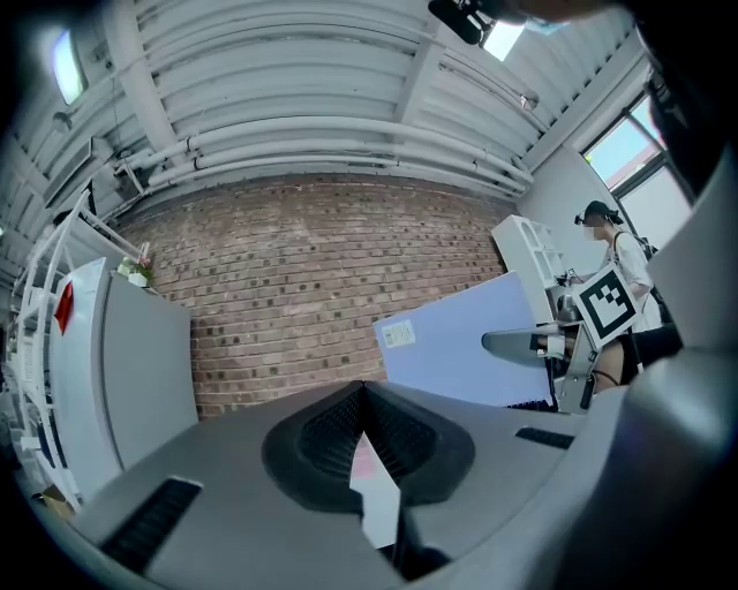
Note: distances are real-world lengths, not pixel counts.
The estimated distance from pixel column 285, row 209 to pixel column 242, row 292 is 24.1 in.
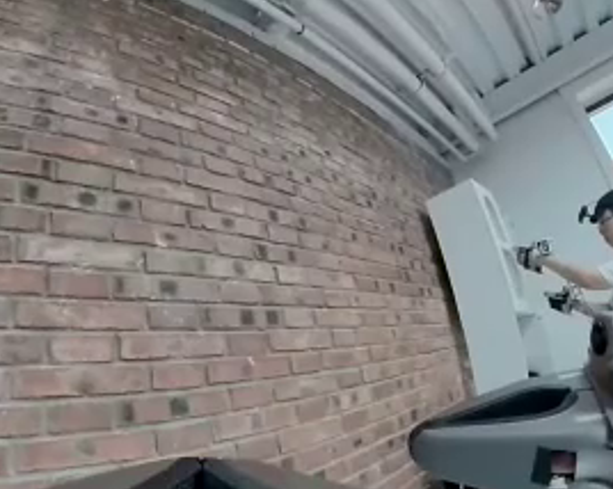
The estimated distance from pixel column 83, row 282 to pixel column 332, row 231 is 32.4 in.
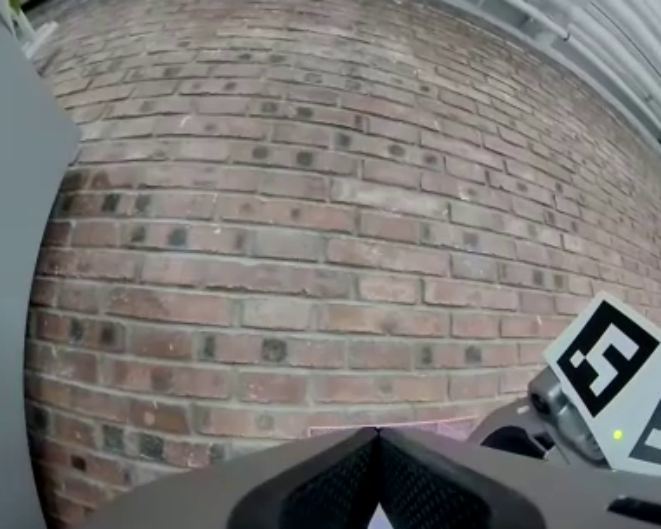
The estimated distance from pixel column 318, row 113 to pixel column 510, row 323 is 23.8 in.
